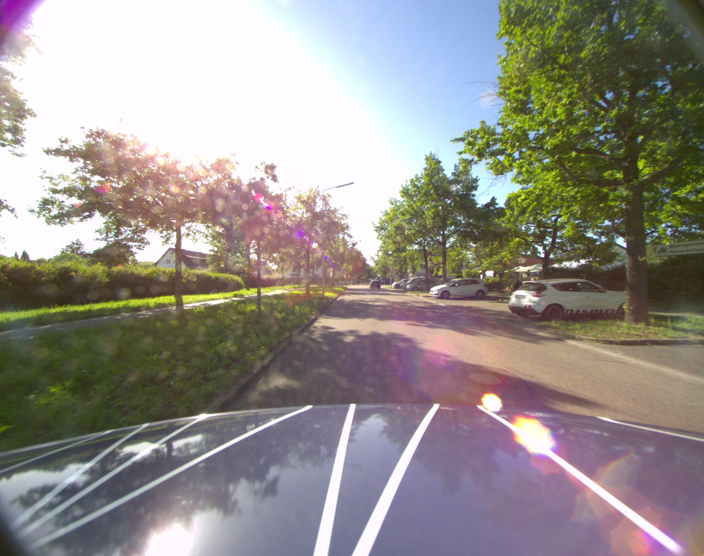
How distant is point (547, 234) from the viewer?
2057 cm

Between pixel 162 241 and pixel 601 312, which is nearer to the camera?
pixel 601 312

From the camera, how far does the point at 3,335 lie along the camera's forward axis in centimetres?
651

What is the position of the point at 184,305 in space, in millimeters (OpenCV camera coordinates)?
(-9125, 1354, 13354)

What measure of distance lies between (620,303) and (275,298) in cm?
1708

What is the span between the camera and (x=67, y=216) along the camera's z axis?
12756 mm

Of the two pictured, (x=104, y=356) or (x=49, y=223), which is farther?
(x=49, y=223)

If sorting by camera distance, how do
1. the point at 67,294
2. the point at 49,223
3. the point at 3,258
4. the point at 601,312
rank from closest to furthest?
the point at 601,312 → the point at 49,223 → the point at 67,294 → the point at 3,258

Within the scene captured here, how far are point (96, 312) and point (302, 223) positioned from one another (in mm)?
12050

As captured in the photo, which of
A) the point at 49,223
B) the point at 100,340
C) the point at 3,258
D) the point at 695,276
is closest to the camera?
the point at 100,340

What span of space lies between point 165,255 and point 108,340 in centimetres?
9170

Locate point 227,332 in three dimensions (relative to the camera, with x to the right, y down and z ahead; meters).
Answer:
(-3.45, 1.43, 6.78)

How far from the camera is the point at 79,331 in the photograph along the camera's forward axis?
23.6 ft

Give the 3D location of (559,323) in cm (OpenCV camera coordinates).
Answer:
(711, 146, 854)

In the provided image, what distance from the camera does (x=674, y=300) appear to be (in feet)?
37.9

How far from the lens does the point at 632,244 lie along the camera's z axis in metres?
6.95

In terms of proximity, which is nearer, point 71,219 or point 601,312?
point 601,312

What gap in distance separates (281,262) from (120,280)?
21.6 meters

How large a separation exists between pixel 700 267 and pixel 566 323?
7811 millimetres

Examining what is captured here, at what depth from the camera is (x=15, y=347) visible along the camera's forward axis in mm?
4994

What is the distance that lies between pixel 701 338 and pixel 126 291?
26094 mm

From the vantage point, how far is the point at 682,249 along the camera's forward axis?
11.8 m

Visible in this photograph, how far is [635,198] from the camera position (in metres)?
6.86
